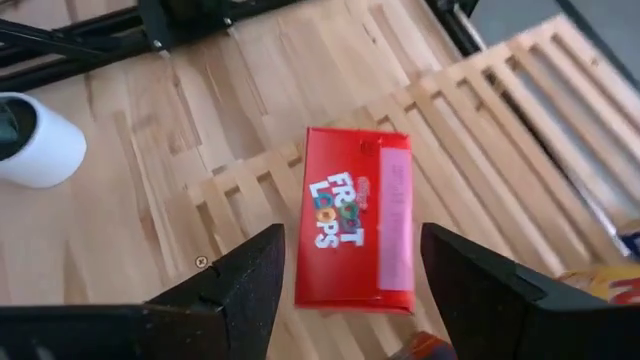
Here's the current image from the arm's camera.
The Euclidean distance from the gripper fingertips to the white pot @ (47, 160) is 45 centimetres.
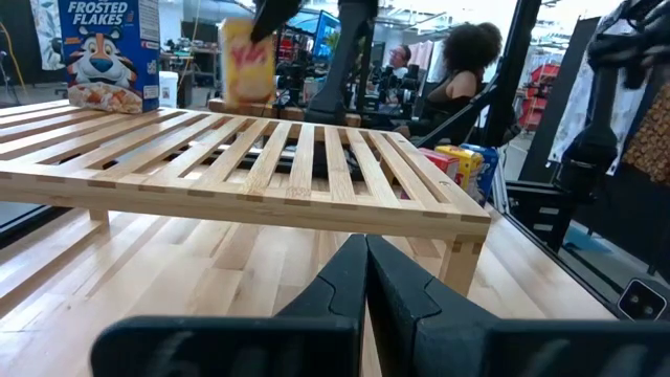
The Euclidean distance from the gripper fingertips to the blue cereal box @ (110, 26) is 36 centimetres.
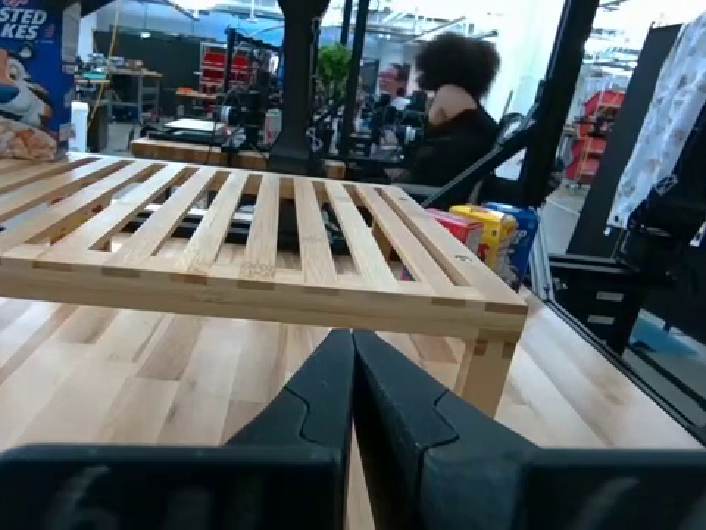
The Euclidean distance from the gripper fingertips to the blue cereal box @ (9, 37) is 36 centimetres.
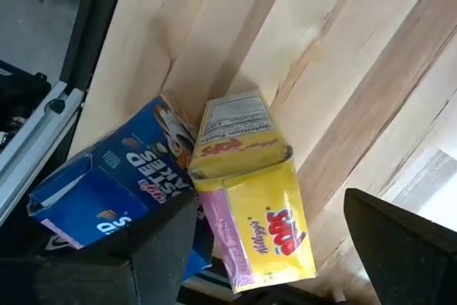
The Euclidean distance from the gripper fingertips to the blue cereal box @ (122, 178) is 6 centimetres.
